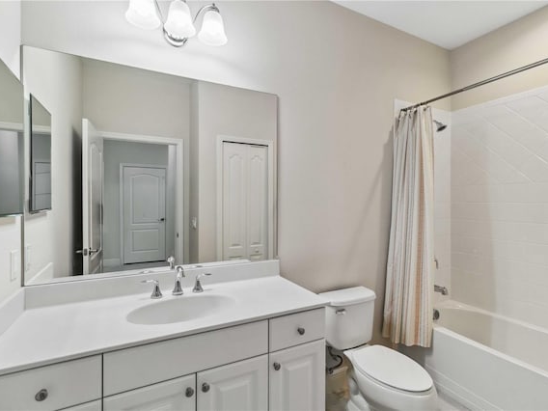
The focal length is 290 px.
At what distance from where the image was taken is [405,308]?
2016 millimetres

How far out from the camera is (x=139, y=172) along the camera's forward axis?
1461 millimetres

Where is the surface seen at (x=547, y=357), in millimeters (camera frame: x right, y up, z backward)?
(1825, -1013, -1886)

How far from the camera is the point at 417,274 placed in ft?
6.49

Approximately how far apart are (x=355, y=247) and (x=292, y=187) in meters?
0.67

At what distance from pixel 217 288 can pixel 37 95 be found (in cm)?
118

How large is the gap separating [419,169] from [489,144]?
32.3 inches

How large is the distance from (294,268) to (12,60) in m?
1.66

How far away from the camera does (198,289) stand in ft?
4.80

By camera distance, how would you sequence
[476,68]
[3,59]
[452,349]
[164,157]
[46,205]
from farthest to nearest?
[476,68] > [452,349] > [164,157] > [46,205] > [3,59]

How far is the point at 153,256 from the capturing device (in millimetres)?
1497

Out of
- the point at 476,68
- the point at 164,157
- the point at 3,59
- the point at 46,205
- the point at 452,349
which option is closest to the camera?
the point at 3,59

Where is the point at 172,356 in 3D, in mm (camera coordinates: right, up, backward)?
(-353, -526, -1023)

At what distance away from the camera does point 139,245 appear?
1.47 meters

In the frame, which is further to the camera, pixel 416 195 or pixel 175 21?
pixel 416 195

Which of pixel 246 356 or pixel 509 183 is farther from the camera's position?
pixel 509 183

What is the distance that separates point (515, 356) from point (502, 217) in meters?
1.00

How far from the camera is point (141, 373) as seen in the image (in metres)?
0.98

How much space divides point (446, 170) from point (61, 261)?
112 inches

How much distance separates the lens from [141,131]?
1458 mm

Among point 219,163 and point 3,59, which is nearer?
point 3,59

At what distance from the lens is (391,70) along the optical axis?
7.30 feet

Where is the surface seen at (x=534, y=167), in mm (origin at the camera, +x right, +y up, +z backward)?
(1870, 272, -2029)
